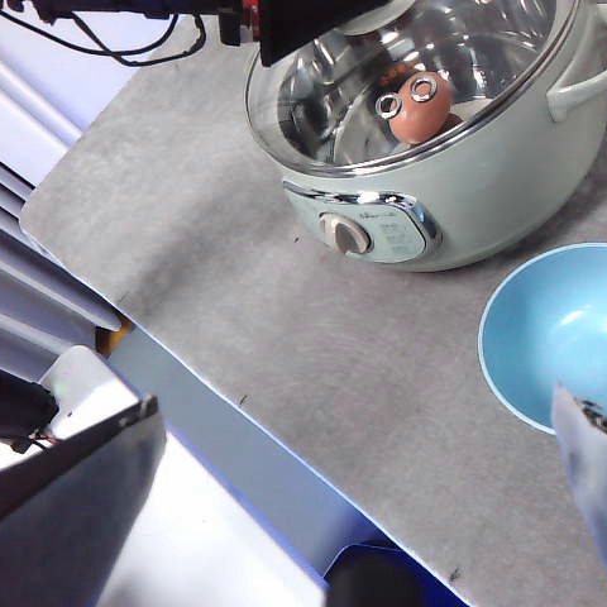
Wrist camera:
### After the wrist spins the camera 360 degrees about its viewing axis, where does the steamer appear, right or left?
right

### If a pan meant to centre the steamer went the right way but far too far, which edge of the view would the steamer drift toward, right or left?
left

